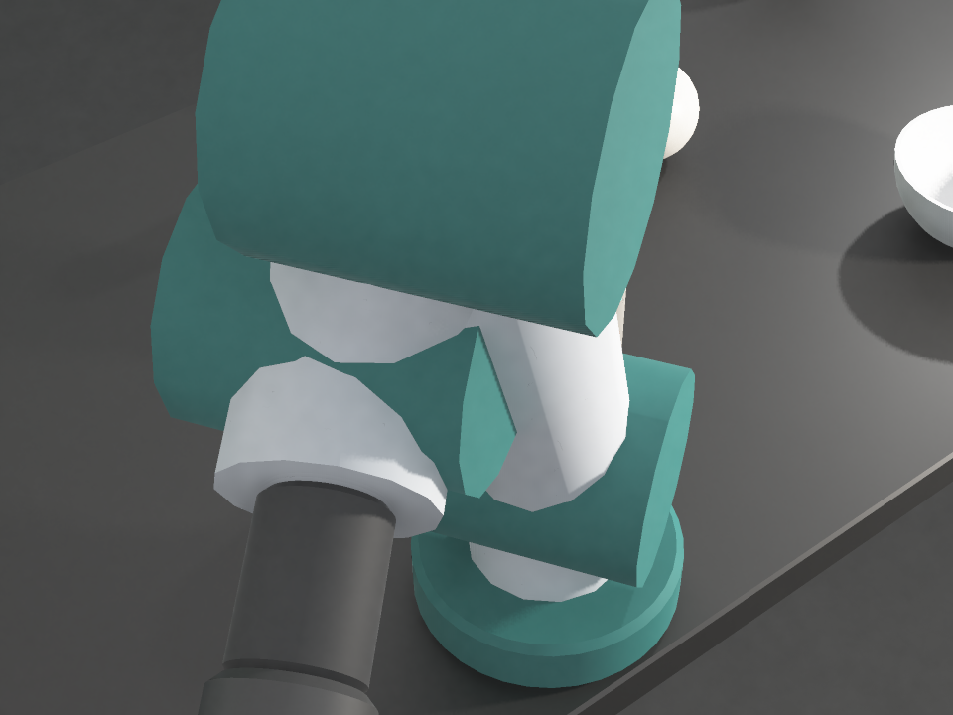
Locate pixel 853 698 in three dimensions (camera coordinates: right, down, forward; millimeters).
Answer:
(386, 349, 1586)

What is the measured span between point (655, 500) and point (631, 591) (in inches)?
3.07

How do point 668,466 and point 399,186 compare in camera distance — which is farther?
point 668,466

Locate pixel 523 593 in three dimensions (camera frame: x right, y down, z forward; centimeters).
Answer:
(2.3, 11.4, 75.0)

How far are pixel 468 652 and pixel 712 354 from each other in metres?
0.26

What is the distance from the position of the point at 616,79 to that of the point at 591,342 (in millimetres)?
171

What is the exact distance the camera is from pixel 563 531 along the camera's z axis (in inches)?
27.12

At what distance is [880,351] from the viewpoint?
919 millimetres

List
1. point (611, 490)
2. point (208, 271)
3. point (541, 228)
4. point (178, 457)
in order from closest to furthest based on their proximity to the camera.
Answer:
point (541, 228), point (208, 271), point (611, 490), point (178, 457)

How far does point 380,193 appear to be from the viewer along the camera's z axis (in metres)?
0.42

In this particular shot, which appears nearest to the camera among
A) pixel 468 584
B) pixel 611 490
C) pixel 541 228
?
pixel 541 228

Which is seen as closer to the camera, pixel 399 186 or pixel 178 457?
pixel 399 186

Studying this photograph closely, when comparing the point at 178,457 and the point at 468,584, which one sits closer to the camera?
the point at 468,584

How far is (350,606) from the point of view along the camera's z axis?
50.4 cm

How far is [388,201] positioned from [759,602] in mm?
460

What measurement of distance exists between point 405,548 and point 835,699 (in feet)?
2.96

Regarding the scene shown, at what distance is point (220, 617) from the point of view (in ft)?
2.59

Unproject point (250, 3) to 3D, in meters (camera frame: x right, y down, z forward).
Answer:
(-0.062, -0.097, 0.424)

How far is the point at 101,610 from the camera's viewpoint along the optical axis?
0.80 meters

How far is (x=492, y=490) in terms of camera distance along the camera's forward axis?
678 millimetres

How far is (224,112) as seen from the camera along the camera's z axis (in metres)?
0.42

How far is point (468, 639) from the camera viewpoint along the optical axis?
747 mm

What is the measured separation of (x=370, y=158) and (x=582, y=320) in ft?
0.24
